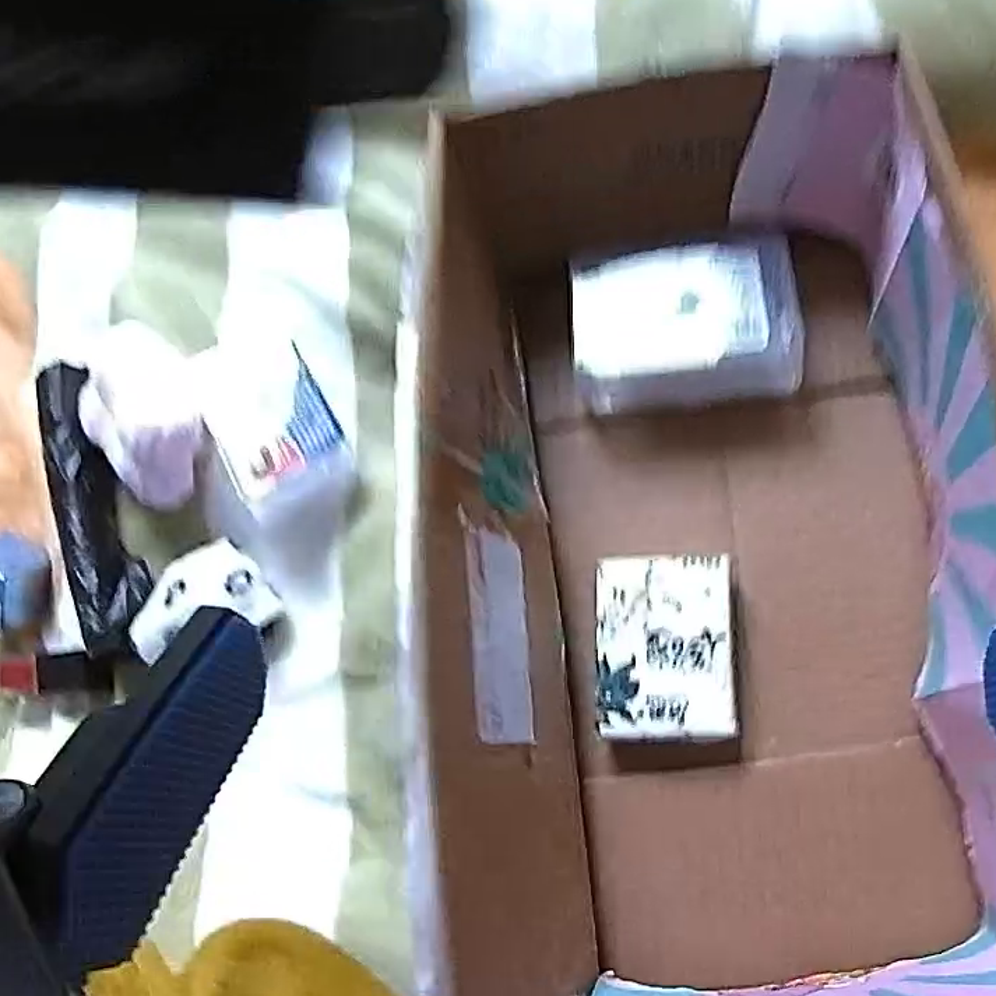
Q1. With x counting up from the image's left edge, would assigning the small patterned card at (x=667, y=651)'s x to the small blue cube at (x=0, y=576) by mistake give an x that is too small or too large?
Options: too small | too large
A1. too large

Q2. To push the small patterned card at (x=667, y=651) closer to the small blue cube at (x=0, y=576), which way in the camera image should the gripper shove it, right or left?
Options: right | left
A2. left

